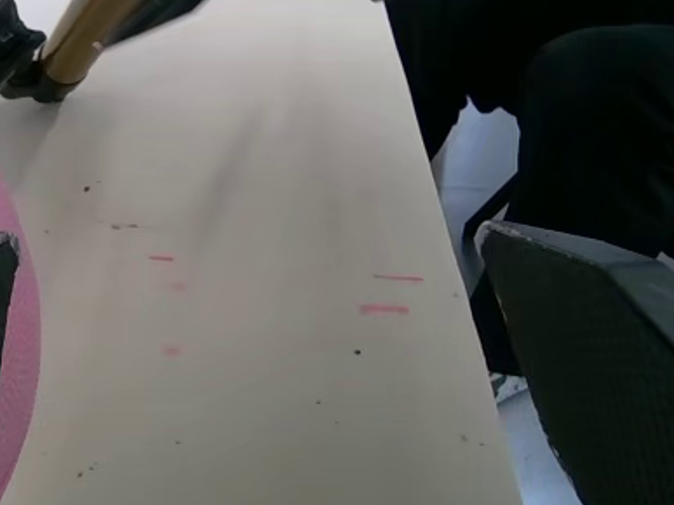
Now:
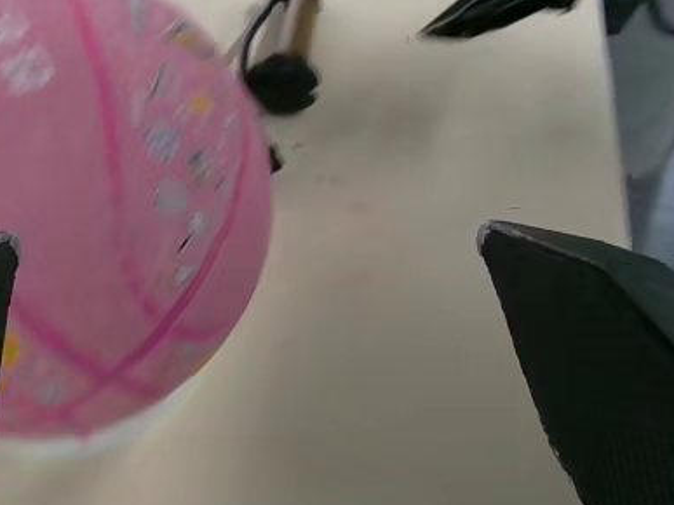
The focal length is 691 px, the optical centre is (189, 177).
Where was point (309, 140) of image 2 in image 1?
[105, 174]
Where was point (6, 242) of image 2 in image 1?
on the gripper
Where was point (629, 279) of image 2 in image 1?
on the gripper
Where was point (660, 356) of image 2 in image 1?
on the gripper
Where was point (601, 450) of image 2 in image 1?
on the gripper
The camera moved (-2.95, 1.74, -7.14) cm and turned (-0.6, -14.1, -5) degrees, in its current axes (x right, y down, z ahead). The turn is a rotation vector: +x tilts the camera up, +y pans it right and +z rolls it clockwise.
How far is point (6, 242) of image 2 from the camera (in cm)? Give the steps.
Same point in image 1: it moves with the camera, so can't triangulate
Depth by eye ≈ 10.1 cm
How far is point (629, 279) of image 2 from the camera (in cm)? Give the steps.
Same point in image 1: it moves with the camera, so can't triangulate
Depth by eye ≈ 7.2 cm
